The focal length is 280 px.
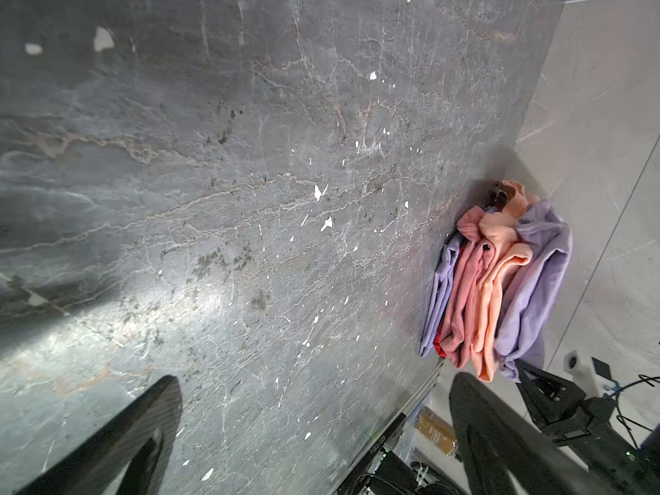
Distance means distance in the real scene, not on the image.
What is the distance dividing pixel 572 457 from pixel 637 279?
0.977 feet

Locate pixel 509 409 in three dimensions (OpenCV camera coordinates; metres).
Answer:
(0.048, 0.041, 0.079)

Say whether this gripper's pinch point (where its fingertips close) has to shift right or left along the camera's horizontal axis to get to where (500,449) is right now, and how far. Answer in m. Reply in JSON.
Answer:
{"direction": "right", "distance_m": 0.049}

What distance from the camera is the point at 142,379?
0.398 ft

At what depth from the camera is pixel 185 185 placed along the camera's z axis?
107mm

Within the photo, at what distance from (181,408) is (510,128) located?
55.4 cm

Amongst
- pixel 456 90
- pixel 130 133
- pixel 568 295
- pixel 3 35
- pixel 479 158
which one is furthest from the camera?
pixel 568 295

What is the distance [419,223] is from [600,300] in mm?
466

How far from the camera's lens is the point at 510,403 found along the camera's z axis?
645mm

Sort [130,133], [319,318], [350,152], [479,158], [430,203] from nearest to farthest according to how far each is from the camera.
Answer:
1. [130,133]
2. [350,152]
3. [319,318]
4. [430,203]
5. [479,158]

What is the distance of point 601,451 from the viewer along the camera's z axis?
363 millimetres

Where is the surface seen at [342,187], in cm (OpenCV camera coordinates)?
(0.8, -3.7, 18.2)

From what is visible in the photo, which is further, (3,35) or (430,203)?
(430,203)

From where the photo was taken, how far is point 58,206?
0.081 meters

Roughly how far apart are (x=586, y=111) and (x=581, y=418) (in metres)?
0.464

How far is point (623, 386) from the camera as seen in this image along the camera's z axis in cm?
52.7

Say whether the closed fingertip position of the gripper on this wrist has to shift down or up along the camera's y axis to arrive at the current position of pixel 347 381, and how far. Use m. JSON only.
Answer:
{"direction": "down", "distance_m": 0.082}

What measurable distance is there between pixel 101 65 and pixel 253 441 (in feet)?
0.722

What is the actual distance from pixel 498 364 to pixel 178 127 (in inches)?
20.17

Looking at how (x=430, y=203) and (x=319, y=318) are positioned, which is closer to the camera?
(x=319, y=318)

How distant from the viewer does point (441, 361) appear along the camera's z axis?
679mm

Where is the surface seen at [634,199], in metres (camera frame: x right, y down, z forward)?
(0.505, -0.075, 0.483)

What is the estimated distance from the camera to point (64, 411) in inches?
4.00

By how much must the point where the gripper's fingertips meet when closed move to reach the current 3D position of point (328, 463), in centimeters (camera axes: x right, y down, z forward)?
(0.3, 18.9, 23.8)

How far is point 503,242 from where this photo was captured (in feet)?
1.209

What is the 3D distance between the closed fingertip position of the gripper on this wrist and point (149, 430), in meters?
0.049
